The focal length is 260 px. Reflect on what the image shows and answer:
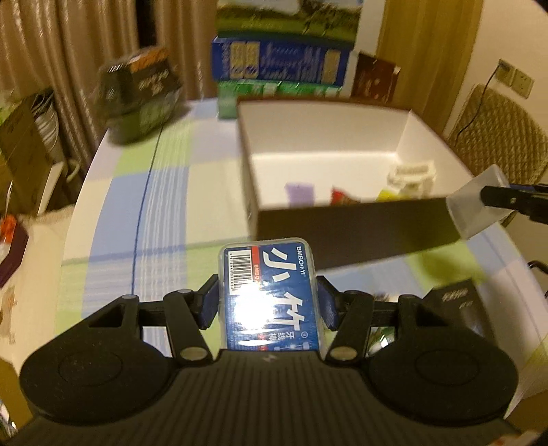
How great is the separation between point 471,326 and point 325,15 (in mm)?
543

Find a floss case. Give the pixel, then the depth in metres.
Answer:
(271, 292), 0.124 metres

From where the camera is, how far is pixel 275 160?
0.449 metres

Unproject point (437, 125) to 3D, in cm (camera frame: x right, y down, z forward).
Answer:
(73.3, -41.0, 89.4)

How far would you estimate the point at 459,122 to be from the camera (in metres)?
0.763

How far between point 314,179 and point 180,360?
1.284ft

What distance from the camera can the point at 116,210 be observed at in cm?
34.8

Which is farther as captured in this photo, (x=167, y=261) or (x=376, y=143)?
(x=376, y=143)

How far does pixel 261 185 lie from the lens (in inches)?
15.87

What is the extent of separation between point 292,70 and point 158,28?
102.5 centimetres

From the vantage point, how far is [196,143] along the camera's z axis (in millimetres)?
475

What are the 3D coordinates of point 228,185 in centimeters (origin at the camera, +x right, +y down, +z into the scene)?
(-6.5, -5.3, 40.0)

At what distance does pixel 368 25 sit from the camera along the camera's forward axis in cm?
53.3

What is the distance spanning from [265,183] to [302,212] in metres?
0.198

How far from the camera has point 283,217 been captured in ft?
0.720

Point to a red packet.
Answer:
[343,197]

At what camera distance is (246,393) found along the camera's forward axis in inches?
1.89

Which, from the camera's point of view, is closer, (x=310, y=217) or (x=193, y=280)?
(x=310, y=217)

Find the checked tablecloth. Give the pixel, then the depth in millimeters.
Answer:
[154,206], 361 millimeters

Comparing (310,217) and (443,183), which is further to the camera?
(443,183)
